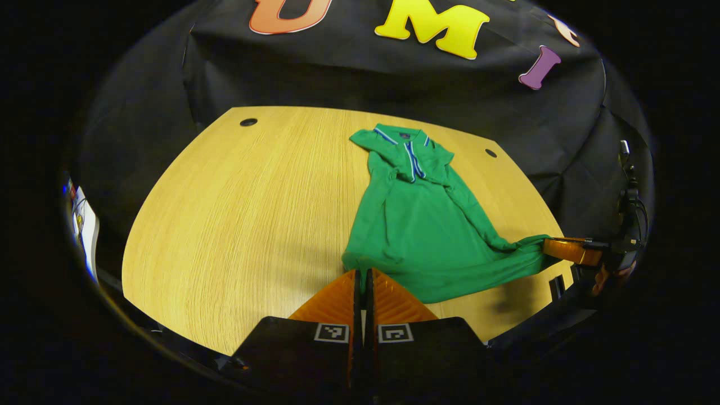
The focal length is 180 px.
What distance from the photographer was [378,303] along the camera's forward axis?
3.34 inches

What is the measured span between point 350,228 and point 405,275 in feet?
0.279

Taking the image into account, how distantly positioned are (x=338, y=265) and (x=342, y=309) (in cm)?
9.6

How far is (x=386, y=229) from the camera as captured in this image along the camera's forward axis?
0.200 meters

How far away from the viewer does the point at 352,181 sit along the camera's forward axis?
24.9 cm

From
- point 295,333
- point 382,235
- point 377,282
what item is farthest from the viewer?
point 382,235

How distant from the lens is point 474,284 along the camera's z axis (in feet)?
0.524

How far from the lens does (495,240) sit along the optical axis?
203 millimetres

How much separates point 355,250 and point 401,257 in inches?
1.98

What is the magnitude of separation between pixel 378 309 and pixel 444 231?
16.3cm

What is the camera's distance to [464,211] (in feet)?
0.757

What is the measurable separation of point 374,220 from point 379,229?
0.014m

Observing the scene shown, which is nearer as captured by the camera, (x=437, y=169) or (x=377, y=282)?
(x=377, y=282)

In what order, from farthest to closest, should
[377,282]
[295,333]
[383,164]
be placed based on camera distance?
[383,164] → [377,282] → [295,333]

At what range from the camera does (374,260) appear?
17.2 centimetres

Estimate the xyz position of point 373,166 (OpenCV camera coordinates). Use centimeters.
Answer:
(2.1, -6.6, 27.1)

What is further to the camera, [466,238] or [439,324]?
[466,238]

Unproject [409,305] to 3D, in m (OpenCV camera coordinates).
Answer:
(0.027, 0.063, 0.081)

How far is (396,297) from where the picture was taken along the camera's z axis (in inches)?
3.53

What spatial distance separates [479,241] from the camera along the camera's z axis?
206 millimetres

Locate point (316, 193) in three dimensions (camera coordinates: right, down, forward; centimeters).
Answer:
(-5.7, -1.5, 23.4)

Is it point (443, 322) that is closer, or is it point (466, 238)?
point (443, 322)
